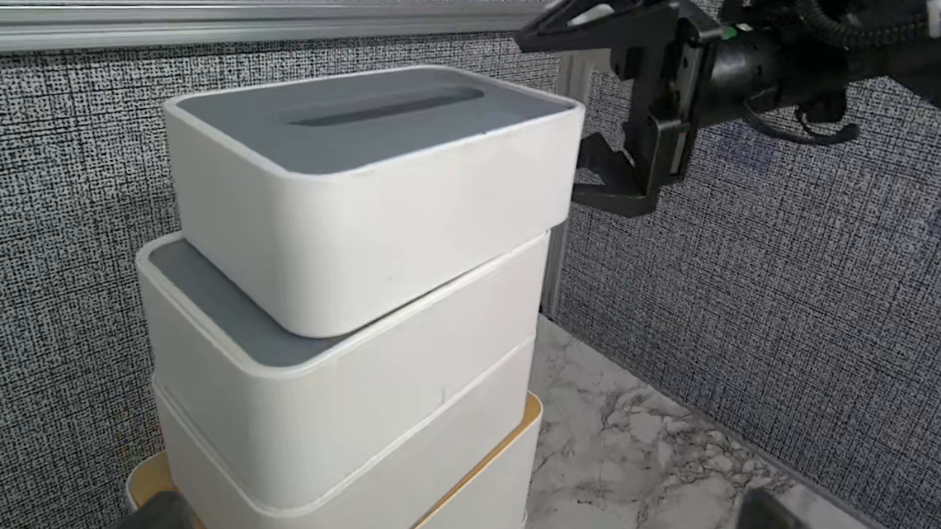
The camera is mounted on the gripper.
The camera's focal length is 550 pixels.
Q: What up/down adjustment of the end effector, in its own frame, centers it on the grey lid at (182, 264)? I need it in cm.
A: Go 4.4 centimeters down.
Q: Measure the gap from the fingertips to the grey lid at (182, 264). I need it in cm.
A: That's about 19.1 centimeters.
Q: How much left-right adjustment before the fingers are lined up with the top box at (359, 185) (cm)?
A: About 3.1 centimeters to the left, I think.
